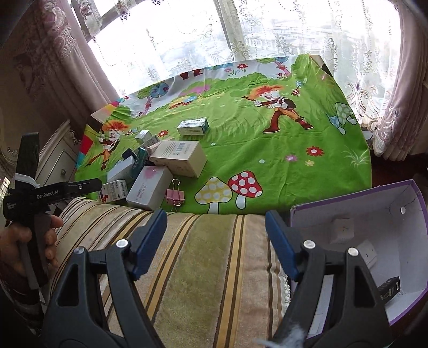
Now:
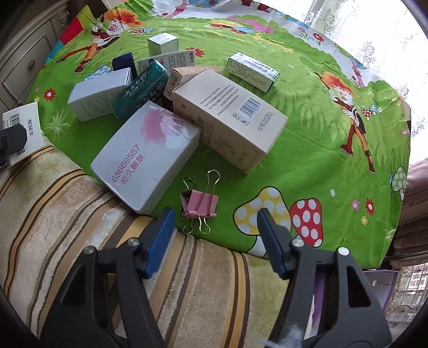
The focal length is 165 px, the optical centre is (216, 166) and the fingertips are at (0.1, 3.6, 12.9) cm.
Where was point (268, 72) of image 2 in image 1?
[198, 123]
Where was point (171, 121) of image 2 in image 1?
[154, 169]
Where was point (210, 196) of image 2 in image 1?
[177, 191]
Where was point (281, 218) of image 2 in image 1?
[222, 189]
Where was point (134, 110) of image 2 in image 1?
[139, 172]
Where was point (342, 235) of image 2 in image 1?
[283, 181]
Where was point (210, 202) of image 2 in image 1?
[179, 194]
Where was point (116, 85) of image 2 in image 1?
[128, 165]
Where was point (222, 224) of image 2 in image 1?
[189, 203]
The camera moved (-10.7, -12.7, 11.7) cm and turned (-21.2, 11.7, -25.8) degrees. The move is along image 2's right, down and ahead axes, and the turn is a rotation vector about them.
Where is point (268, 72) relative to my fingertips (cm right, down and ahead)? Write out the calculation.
Match in image 1: (198, 123)
Lens distortion: too large to triangulate
Estimated depth ≈ 20.0 cm
Right of the camera ≈ 7.3 cm
Down from the camera ≈ -13.4 cm
Offset = (right, down, depth) - fingertips = (7.3, -13.4, 20.0) - (0.1, 3.6, 12.9) = (7.2, -17.0, 7.1) cm
Would the fingertips close on that exact spot? no
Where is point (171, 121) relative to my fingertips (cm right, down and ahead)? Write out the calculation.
Match in image 1: (154, 169)
Lens distortion: small
With the camera's turn undone = (154, 169) rotated by (21.2, -11.7, 25.8) degrees = (125, 61)
Disparity in y = 61 - 121 = -60 px
Pixels from centre = 61 - 166 = -105 px
Depth = (focal length · move down - pixels from centre · move ahead) / disparity = (165 · (-12.7) - (-105) · 11.7) / (-60) = (-2095.5 - (-1228.5)) / (-60) = -867 / (-60) = 14.4 cm
Right of the camera ≈ -4.2 cm
Down from the camera ≈ -4.2 cm
Offset = (right, down, depth) - fingertips = (-4.2, -4.2, 14.4) - (0.1, 3.6, 12.9) = (-4.3, -7.8, 1.5) cm
Would the fingertips close on that exact spot? no
